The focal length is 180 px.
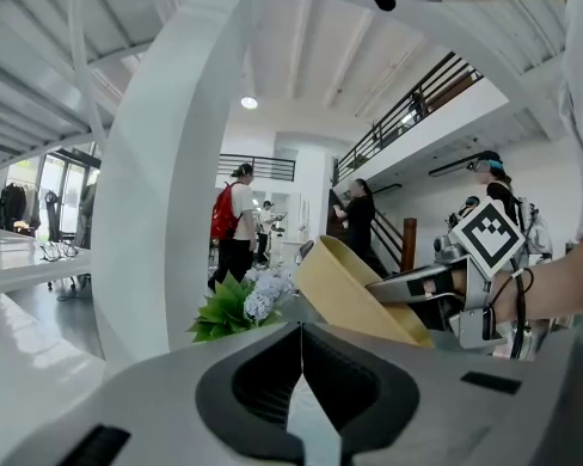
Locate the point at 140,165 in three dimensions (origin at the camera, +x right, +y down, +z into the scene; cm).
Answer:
(-31.0, -13.8, 30.2)

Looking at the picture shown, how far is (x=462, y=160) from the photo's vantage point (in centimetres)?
217.6

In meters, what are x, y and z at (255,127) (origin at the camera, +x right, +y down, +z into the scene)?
(-1.215, -3.460, 5.427)

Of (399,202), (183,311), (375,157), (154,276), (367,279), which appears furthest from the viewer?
(399,202)

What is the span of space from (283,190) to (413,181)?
3.671 m

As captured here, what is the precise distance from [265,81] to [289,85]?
2.404ft

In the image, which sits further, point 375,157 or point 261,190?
point 261,190

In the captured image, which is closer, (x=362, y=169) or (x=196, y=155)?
(x=196, y=155)

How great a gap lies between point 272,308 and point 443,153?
3818 mm

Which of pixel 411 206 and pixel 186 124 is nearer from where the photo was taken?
pixel 186 124

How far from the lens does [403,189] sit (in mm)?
3918

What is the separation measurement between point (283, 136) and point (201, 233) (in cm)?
597.6

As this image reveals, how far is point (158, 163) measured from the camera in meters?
0.306

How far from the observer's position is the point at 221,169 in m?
5.502

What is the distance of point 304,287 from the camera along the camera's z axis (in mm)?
155

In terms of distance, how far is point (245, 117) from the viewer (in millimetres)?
5381

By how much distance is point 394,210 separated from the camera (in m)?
4.203

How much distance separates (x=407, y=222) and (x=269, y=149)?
4.676 metres

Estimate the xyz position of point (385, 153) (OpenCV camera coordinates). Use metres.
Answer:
(1.882, -1.624, 3.240)

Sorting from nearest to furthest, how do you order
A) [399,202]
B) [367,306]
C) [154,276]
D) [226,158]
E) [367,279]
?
[367,306] < [367,279] < [154,276] < [399,202] < [226,158]

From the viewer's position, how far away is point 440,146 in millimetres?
2083

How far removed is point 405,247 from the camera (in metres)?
2.517

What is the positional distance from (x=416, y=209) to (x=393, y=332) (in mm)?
4424
